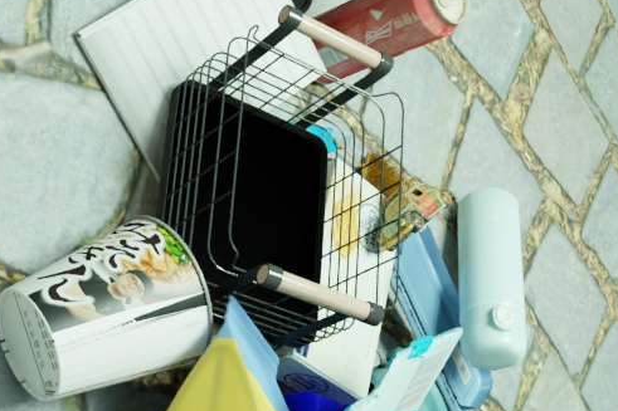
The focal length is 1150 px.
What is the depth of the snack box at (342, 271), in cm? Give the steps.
Edges: (369, 181), (322, 391)
Physical span across the view ≈ 19.9 cm
Span in the image = √((369 - 322)² + (391 - 181)²) = 215 px
Distance = focal length · physical span / span in the image = 1150 · 19.9 / 215 = 106.4 cm
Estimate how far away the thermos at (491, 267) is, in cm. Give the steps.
Edges: (487, 187), (494, 371)
Physical span across the view ≈ 19.2 cm
Span in the image = √((494 - 487)² + (371 - 187)²) = 184 px
Distance = focal length · physical span / span in the image = 1150 · 19.2 / 184 = 120.0 cm
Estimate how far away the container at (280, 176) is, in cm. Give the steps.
Edges: (291, 7), (274, 345)
Physical span across the view ≈ 27.3 cm
Span in the image = √((291 - 274)² + (345 - 7)²) = 338 px
Distance = focal length · physical span / span in the image = 1150 · 27.3 / 338 = 92.9 cm
